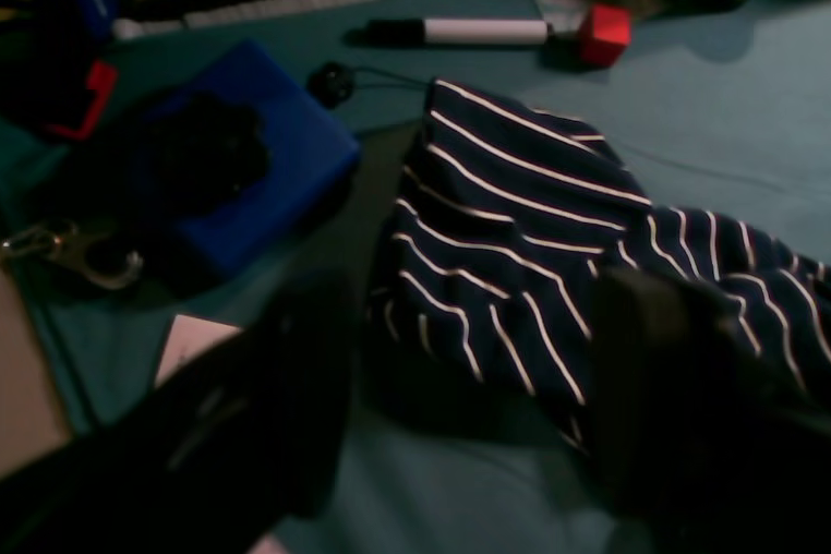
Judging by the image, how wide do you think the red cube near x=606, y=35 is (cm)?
4.0 centimetres

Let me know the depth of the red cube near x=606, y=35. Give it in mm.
445 millimetres

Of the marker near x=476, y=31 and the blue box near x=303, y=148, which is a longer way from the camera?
The marker

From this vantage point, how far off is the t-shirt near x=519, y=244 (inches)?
15.1 inches

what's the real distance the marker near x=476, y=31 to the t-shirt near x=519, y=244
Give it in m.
0.175 metres

